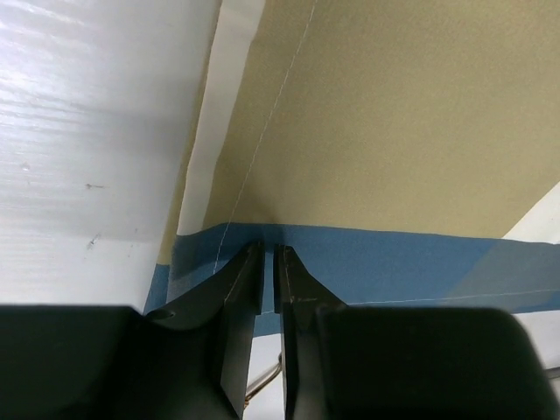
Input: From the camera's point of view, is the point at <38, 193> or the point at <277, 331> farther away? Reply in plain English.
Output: Probably the point at <277, 331>.
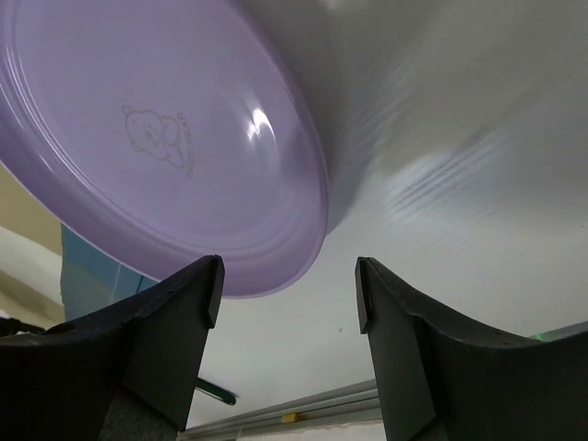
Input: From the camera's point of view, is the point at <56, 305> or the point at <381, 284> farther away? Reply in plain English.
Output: Probably the point at <56, 305>.
